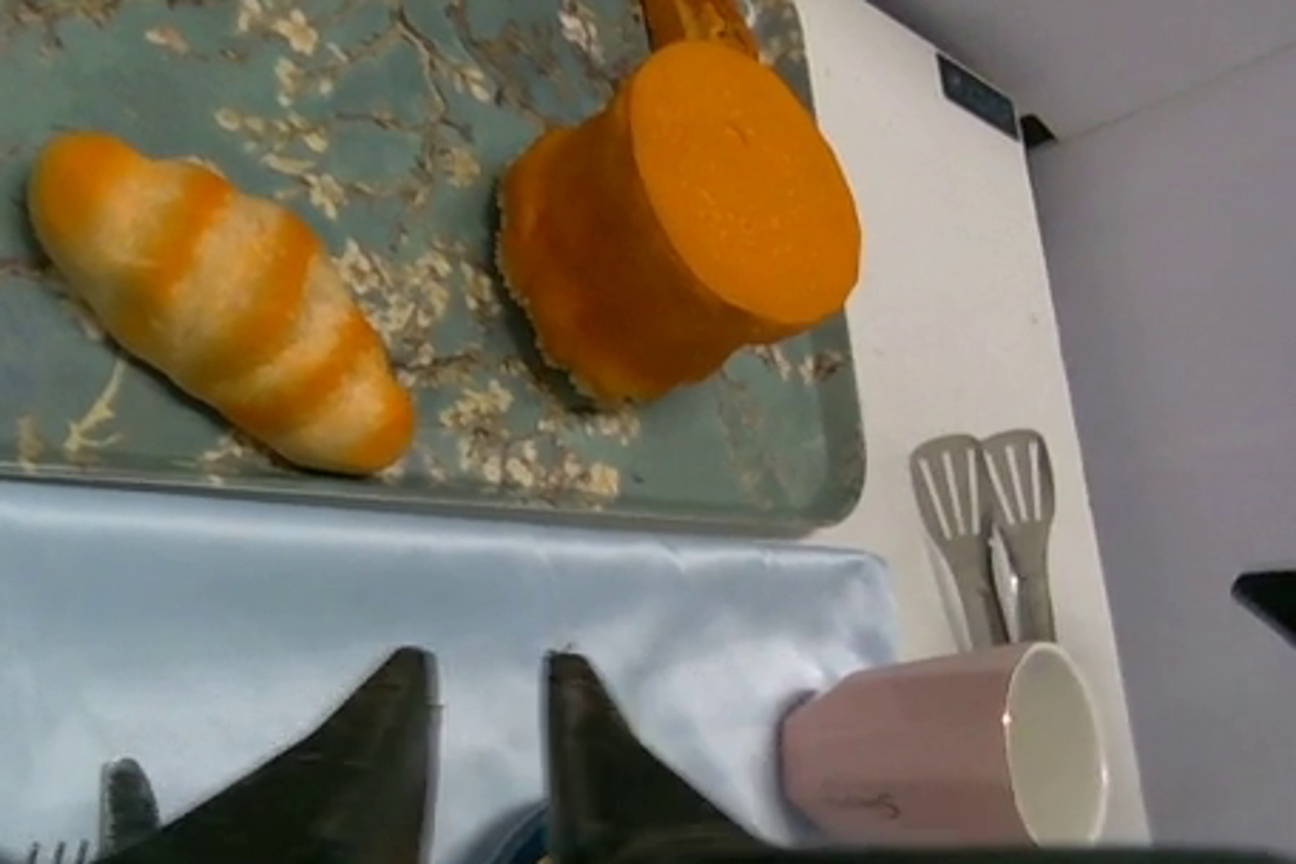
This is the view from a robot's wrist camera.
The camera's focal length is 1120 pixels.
Would shoving the flowered tray at pixel 356,29 rightward bring it closer to the middle of the picture?
Yes

Which side of the image is free of the flowered tray at pixel 356,29, right or left?
Right

